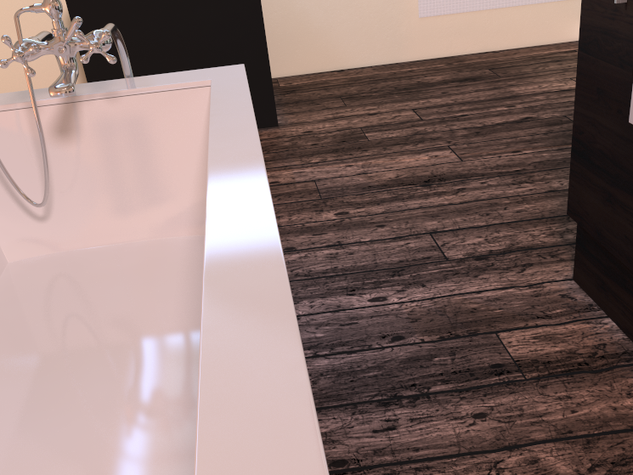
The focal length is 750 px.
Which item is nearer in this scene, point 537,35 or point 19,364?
point 19,364

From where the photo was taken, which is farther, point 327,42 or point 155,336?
point 327,42

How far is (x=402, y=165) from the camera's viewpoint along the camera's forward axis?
309 centimetres

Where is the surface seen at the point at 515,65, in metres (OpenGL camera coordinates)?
(1.16, 1.01, -4.47)

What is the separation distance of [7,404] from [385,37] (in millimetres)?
3905

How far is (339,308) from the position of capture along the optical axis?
6.86ft

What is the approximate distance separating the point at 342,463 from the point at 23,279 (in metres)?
0.86

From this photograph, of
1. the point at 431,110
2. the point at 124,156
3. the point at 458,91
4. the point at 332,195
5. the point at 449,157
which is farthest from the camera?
the point at 458,91

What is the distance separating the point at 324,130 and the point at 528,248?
5.10 ft

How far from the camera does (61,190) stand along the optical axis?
1864 mm

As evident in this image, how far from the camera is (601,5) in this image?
1680mm

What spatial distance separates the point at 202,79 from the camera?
1842 mm

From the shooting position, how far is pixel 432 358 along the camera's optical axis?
1837 mm

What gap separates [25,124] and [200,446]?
4.69 ft

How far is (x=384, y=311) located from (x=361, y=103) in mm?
2177

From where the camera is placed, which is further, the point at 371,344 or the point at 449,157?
the point at 449,157

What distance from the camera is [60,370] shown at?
139 cm

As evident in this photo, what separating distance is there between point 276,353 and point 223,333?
7 centimetres

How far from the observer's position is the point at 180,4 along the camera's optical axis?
3.46 metres

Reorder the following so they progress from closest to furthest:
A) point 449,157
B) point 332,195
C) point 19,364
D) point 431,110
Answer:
point 19,364 → point 332,195 → point 449,157 → point 431,110

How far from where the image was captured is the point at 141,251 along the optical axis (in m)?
1.84

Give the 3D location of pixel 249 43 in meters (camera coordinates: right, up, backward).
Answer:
(-0.32, 0.92, -3.58)

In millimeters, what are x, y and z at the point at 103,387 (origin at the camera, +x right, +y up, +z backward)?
(-382, -268, -1334)
